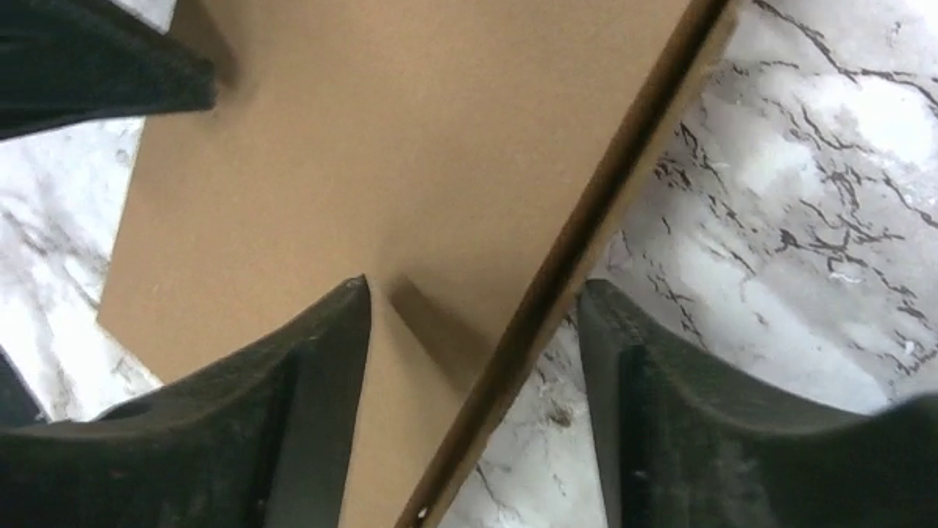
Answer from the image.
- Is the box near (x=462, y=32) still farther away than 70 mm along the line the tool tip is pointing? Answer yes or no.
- no
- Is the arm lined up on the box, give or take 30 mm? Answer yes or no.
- no
